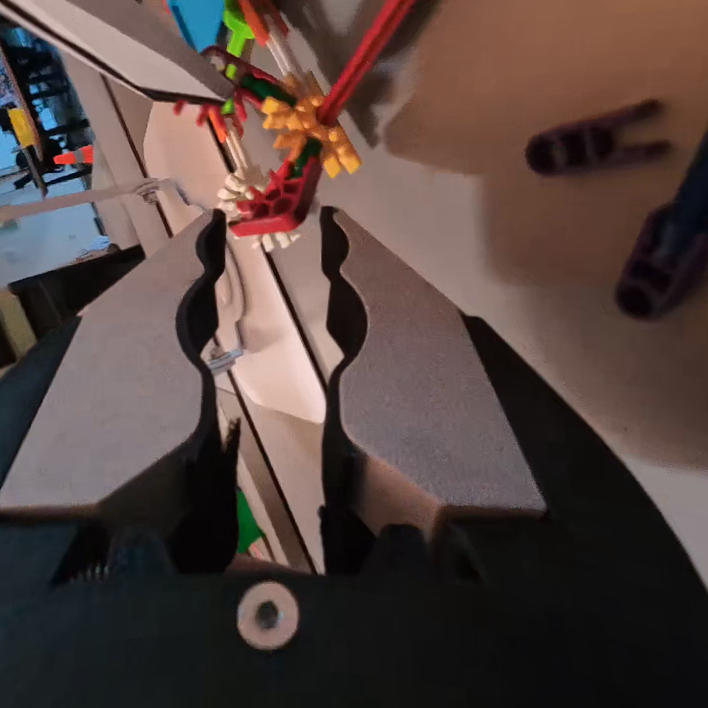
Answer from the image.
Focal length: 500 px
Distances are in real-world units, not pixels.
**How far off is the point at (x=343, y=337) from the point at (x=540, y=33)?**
Just about 75 mm.

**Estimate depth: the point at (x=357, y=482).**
Maybe 75 mm.

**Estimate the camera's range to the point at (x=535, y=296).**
Maybe 136 mm.

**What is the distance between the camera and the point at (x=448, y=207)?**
About 143 mm.

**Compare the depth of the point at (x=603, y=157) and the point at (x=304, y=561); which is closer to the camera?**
It's the point at (x=603, y=157).

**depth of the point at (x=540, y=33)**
100 mm from the camera.

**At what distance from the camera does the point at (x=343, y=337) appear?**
Roughly 111 mm from the viewpoint.

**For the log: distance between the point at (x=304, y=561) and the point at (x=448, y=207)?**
~456 mm

